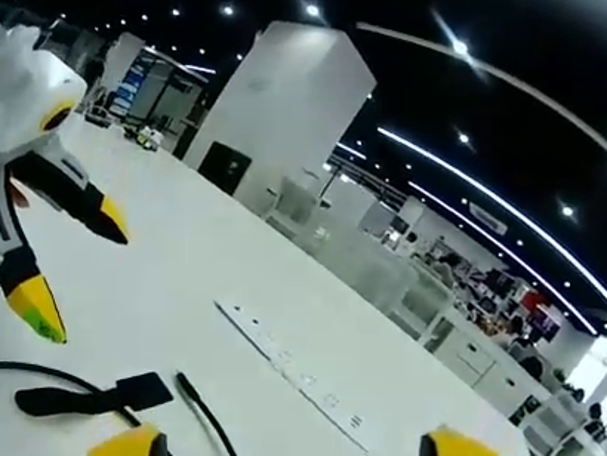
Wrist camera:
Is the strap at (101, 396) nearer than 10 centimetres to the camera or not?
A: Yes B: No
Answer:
B: No
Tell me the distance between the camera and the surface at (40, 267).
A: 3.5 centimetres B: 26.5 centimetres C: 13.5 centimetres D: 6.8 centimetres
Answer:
B: 26.5 centimetres
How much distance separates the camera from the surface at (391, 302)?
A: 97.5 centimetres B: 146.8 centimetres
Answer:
A: 97.5 centimetres
